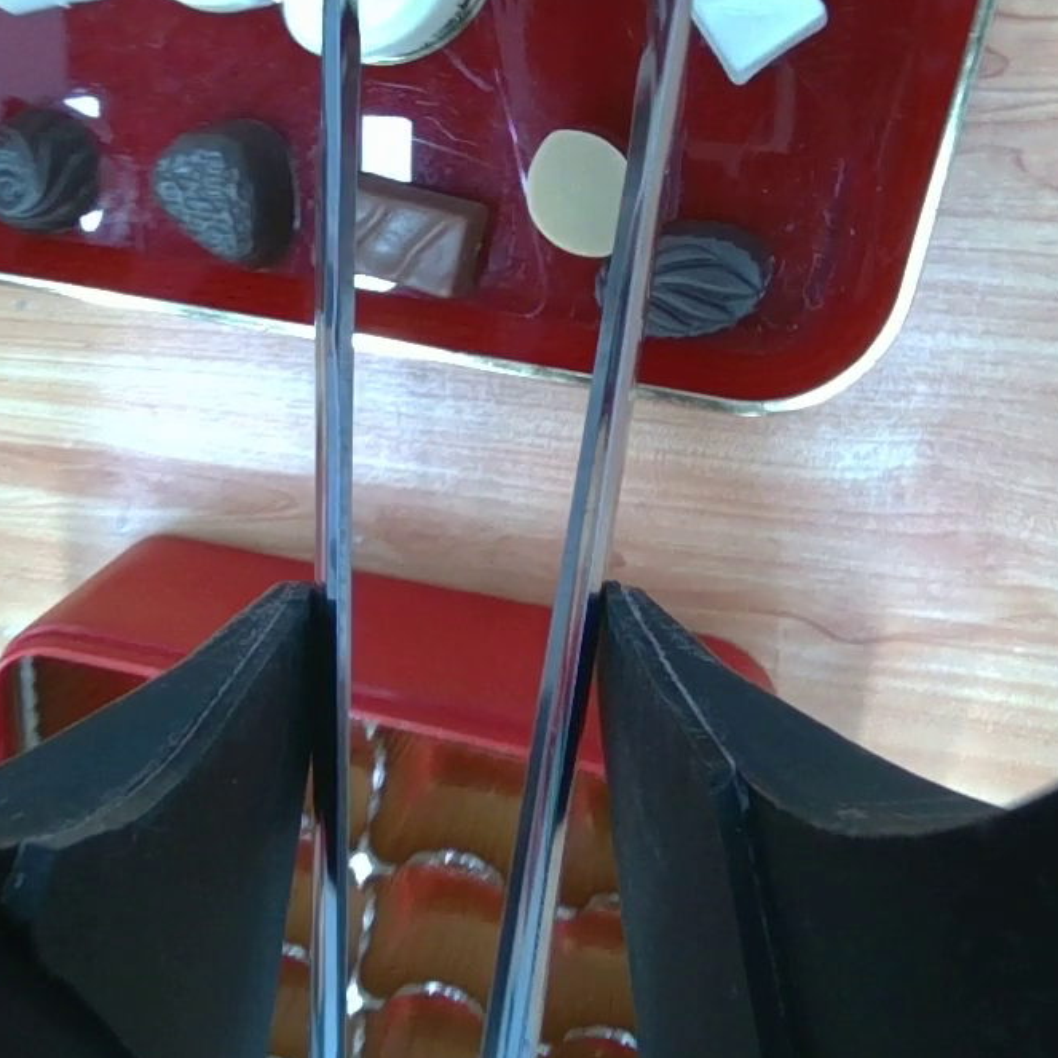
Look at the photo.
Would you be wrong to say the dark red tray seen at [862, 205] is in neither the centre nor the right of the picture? Yes
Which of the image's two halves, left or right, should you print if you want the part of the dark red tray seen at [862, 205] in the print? Right
